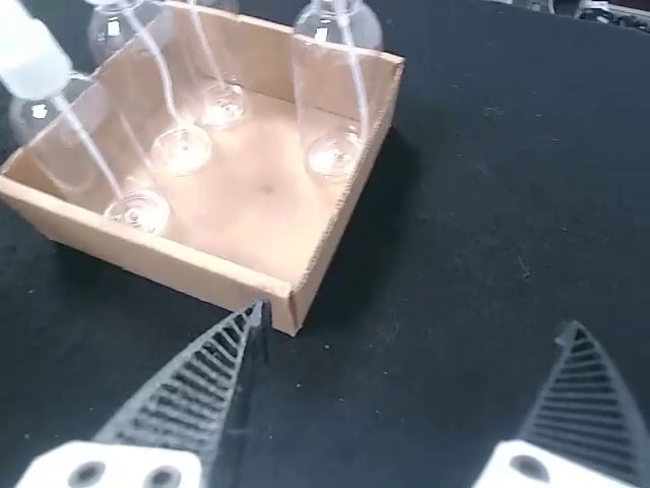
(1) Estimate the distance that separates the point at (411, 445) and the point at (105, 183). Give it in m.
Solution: 0.184 meters.
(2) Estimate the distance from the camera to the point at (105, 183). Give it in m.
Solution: 0.218 meters.
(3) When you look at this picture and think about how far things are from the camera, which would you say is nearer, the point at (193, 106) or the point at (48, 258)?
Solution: The point at (48, 258).
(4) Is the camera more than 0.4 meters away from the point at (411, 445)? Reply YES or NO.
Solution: NO.
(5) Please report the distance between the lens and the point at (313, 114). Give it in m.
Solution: 0.236 meters.
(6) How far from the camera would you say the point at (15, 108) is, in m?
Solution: 0.177 meters.
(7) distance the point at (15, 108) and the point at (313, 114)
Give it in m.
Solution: 0.129 meters.
